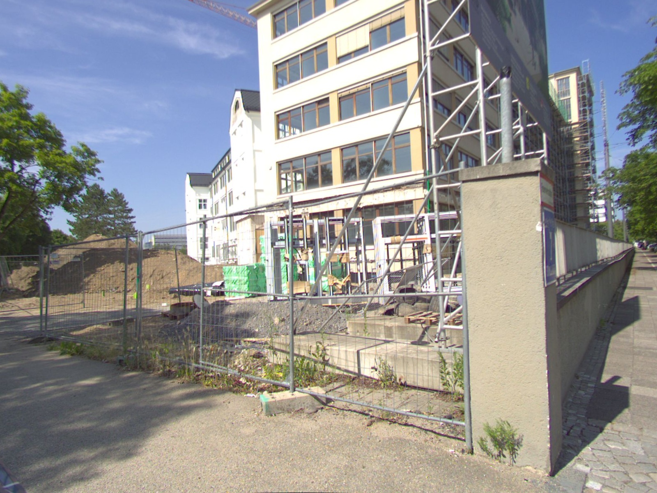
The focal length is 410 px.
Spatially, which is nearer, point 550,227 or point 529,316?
point 550,227

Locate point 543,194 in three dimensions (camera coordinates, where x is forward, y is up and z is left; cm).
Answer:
(262, 31, -133)

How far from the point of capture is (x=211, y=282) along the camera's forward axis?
64.2 feet

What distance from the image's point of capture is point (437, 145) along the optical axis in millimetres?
4486

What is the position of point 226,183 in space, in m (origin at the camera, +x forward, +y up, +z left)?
(69.12, 10.38, 17.59)

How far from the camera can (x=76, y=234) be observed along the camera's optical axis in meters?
75.6

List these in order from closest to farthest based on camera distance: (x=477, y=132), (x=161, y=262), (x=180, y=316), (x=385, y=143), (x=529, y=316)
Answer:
(x=477, y=132)
(x=385, y=143)
(x=529, y=316)
(x=180, y=316)
(x=161, y=262)

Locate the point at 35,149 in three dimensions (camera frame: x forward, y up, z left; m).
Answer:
(22.50, 5.41, 16.80)

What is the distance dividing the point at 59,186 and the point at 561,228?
24.3 meters

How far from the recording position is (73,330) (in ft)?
33.1

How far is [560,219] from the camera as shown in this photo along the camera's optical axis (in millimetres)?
2612

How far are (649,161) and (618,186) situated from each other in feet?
11.6

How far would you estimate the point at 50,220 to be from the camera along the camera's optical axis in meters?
26.6

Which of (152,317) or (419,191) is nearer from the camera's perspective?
(152,317)

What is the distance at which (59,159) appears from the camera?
71.9 ft

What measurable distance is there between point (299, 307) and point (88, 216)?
269ft

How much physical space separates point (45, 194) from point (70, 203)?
280 centimetres

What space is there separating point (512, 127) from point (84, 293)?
2277 cm

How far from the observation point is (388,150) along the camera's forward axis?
193 inches

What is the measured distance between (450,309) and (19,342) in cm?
900

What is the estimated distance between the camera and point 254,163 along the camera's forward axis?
43.7 m

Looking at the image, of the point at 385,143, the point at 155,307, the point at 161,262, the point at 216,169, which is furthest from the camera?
the point at 216,169

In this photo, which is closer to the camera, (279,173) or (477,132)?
(477,132)
